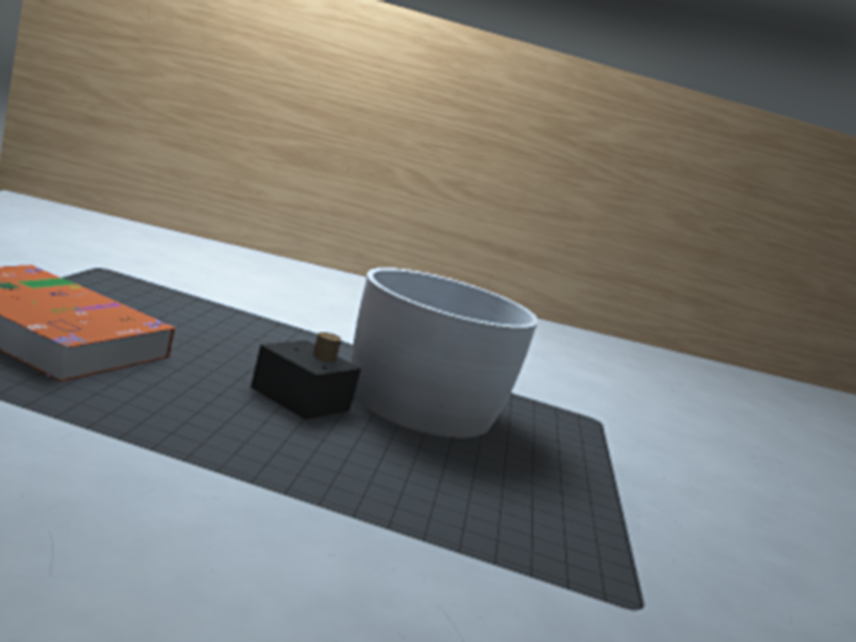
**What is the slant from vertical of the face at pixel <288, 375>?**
0 degrees

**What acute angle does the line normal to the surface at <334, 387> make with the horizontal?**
0 degrees

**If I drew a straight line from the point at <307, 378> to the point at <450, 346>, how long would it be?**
4.7 inches

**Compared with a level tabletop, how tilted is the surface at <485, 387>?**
84 degrees

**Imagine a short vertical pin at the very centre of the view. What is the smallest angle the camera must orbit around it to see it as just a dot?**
77 degrees

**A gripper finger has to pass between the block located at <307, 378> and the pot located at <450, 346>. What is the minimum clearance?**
0.5 inches

